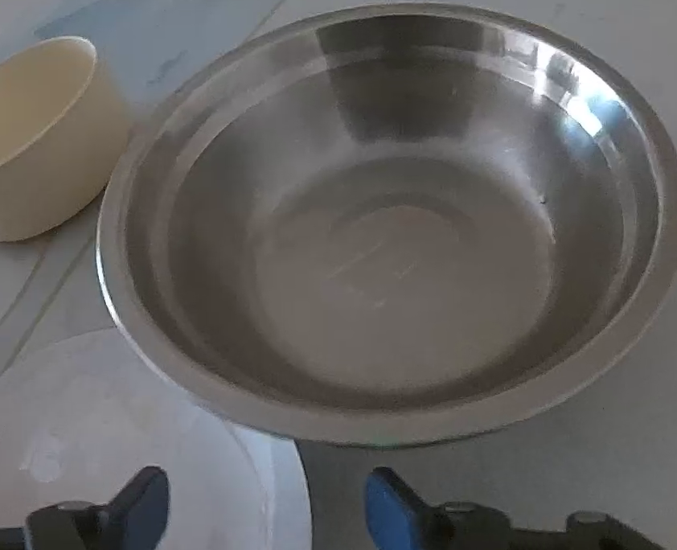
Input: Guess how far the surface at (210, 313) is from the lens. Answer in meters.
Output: ~0.192 m
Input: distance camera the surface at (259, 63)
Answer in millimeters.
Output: ~234 mm
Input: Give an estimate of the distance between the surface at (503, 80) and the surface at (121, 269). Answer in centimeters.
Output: ~16.6 cm
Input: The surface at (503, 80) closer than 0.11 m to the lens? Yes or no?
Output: No
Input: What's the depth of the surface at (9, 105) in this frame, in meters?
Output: ~0.298 m
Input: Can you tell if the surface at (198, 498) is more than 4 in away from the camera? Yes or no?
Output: Yes
